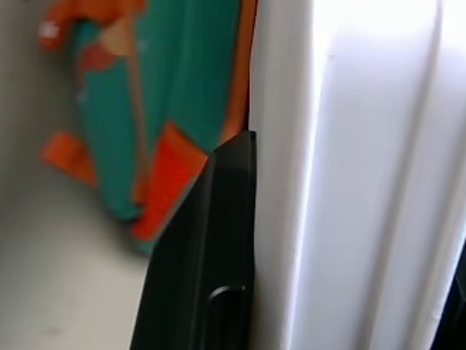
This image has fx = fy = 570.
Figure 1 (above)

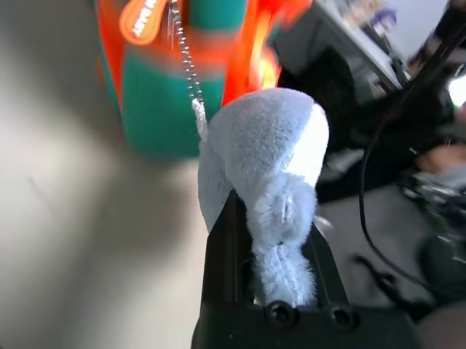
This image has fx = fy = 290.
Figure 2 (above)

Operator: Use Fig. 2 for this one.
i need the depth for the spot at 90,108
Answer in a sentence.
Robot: The distance between the camera and the spot at 90,108 comes out to 20.6 cm.
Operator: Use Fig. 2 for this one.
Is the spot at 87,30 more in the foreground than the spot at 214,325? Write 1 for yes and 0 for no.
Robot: 0
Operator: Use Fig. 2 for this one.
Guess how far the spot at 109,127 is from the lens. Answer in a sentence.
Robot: The spot at 109,127 is at a depth of 20.9 cm.
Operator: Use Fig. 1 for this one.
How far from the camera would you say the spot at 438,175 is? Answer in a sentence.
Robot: From the lens, the spot at 438,175 is about 7.4 cm away.
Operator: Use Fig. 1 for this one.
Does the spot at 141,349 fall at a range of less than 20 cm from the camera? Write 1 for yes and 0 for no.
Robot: 1
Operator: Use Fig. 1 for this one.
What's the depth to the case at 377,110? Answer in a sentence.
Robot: The scene depth at the case at 377,110 is 7.0 cm.
